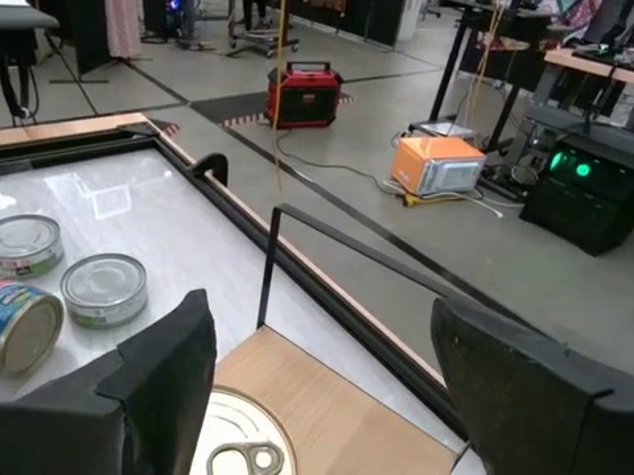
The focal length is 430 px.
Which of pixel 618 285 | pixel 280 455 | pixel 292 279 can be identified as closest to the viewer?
pixel 280 455

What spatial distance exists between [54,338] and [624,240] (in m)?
2.814

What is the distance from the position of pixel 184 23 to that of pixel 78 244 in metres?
4.838

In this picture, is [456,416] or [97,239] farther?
[97,239]

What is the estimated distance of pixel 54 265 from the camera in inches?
18.80

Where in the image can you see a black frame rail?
(362, 248)

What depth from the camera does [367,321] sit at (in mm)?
477

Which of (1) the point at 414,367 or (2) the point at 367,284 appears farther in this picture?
(2) the point at 367,284

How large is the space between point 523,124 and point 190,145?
2.103 metres

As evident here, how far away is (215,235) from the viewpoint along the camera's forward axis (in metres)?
0.579

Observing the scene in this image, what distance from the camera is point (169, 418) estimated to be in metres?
0.072

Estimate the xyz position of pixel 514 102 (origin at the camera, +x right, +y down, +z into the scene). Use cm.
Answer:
(134.8, -92.9, 302.0)

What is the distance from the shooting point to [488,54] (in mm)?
2637

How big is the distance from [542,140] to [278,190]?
1612 mm

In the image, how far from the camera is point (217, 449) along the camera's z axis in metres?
0.297

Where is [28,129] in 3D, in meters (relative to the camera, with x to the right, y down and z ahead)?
(-0.519, -0.194, 0.728)

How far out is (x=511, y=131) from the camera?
3119 millimetres

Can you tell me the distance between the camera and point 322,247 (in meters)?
1.969
